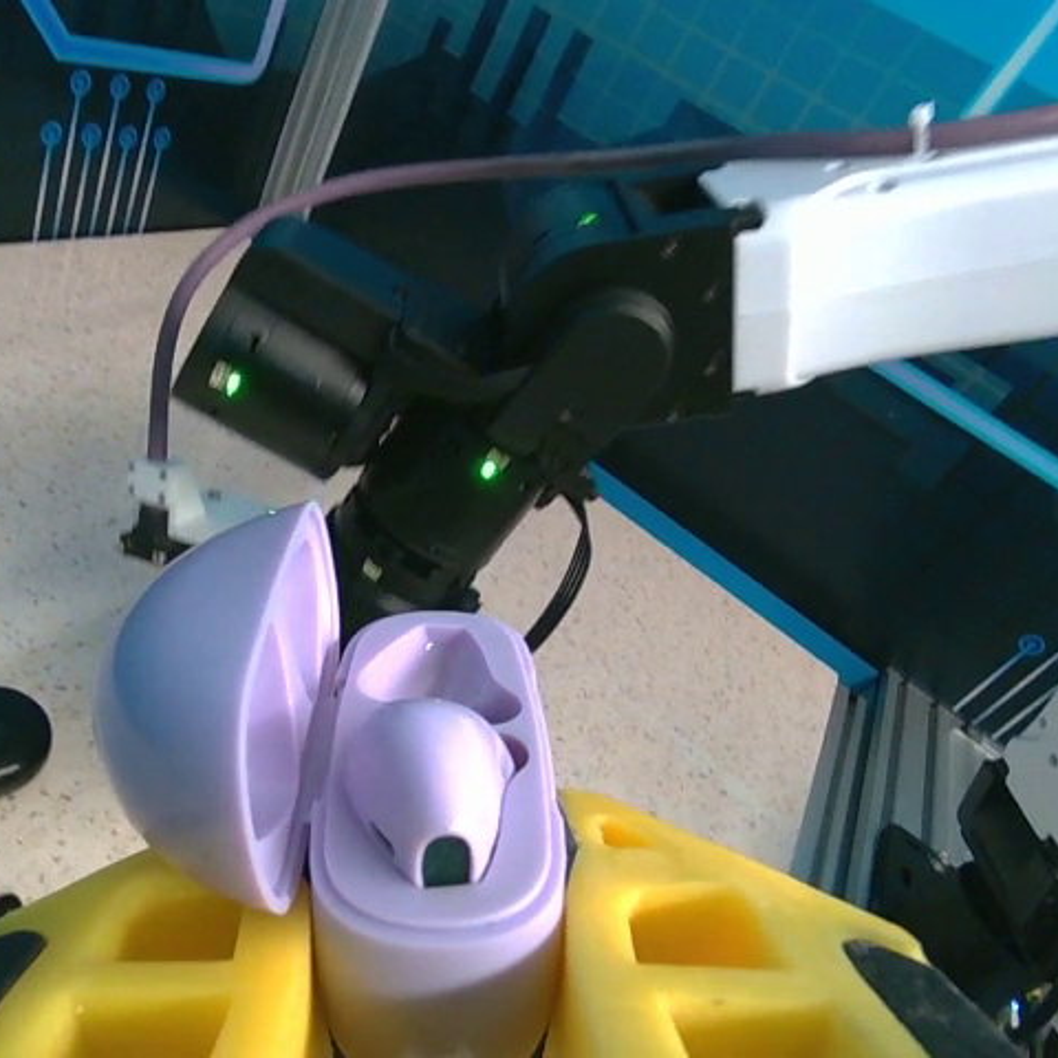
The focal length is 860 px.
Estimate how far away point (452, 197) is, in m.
0.815
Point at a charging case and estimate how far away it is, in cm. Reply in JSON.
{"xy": [234, 710], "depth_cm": 6.1}
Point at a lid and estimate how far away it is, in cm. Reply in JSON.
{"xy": [223, 655], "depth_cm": 6.4}
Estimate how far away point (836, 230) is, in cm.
22.8
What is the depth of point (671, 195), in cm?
25.8
